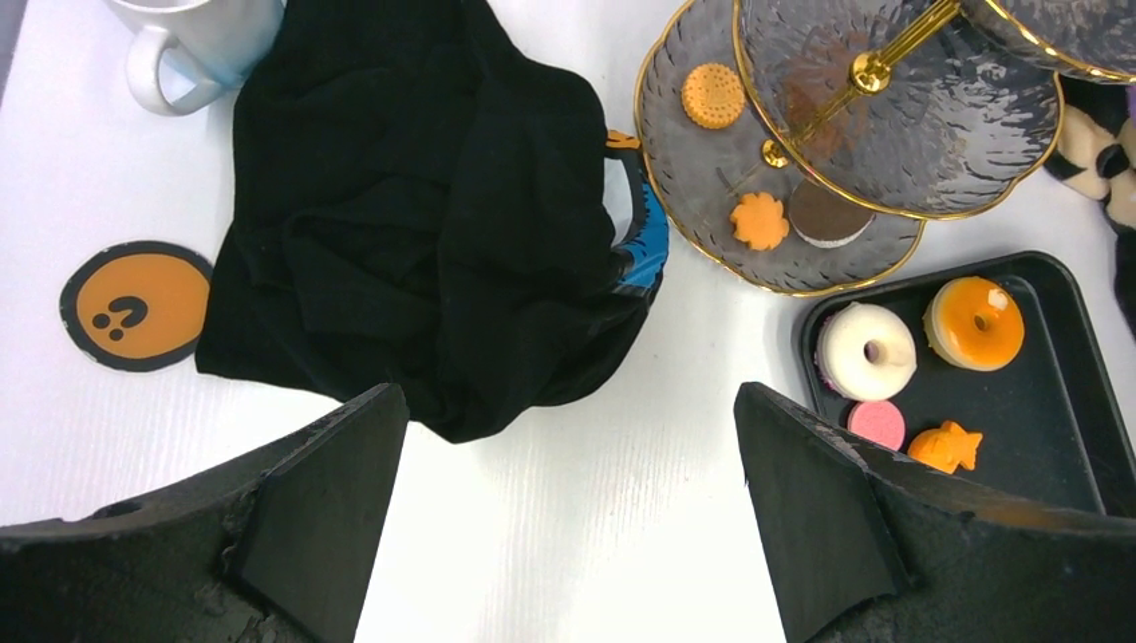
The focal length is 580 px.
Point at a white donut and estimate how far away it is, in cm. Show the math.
Location: (866, 344)
Edge pixels: (817, 352), (915, 352)
Span in the image = 915 - 817 = 98 px
Real span: about 7.0 cm
Distance from the camera = focal length * real span / span in the image = 580 * 7.0 / 98 = 41.4 cm
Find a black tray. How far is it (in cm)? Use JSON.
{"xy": [1038, 405], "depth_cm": 45.1}
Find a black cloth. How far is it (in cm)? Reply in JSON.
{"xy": [419, 268], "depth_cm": 34.1}
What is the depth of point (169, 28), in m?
0.312
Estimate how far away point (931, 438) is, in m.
0.419
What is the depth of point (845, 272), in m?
0.414
